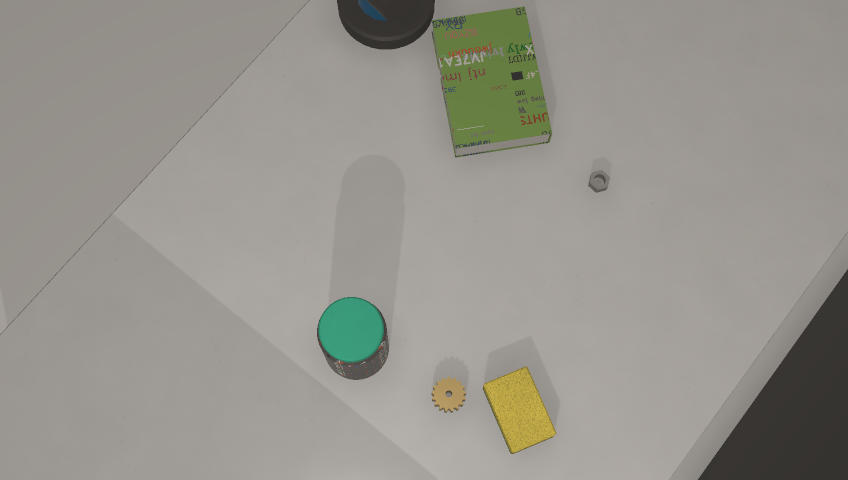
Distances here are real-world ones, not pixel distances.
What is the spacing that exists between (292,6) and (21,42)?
56.8 centimetres

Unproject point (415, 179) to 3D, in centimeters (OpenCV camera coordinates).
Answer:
(-1.2, -8.3, 149.9)

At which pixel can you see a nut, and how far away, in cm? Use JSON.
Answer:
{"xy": [599, 175], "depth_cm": 149.3}

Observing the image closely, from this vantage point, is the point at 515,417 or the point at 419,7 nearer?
the point at 515,417

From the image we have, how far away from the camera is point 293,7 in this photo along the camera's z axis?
2293 millimetres

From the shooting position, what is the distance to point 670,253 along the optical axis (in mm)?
1471

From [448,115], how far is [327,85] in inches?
6.97

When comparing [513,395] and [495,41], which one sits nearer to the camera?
[513,395]

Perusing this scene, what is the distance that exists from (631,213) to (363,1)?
469 mm

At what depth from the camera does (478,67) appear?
4.946 feet

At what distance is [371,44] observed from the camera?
1.540 meters

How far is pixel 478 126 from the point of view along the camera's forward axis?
4.866 ft

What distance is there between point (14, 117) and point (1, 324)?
1.413 feet

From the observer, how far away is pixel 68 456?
1.392 metres

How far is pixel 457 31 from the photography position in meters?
1.523

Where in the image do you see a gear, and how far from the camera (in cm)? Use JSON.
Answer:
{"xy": [448, 388], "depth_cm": 139.9}

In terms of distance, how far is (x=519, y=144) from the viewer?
150.7 centimetres

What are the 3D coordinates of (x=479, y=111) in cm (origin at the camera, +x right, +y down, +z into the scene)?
(7.6, -17.6, 148.9)

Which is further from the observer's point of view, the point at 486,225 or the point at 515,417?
the point at 486,225
